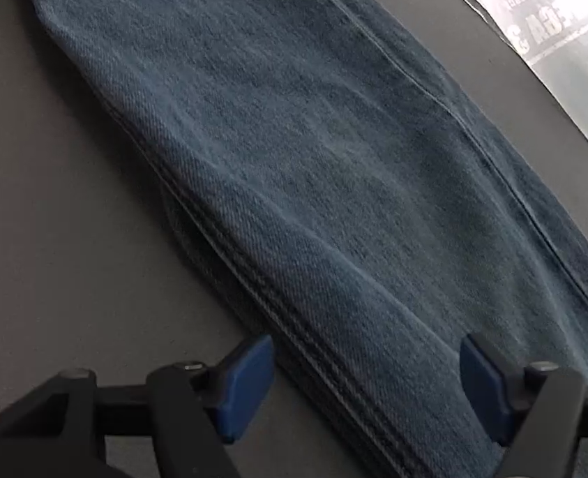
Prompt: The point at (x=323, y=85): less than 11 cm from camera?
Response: no

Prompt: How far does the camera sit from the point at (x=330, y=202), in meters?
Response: About 0.230 m from the camera.

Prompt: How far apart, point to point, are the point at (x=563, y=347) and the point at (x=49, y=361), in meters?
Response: approx 0.229 m

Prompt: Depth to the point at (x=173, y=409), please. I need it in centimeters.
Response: Maybe 8.1 cm.

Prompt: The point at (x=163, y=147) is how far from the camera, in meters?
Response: 0.190 m or so.

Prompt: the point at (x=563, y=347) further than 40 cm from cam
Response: no

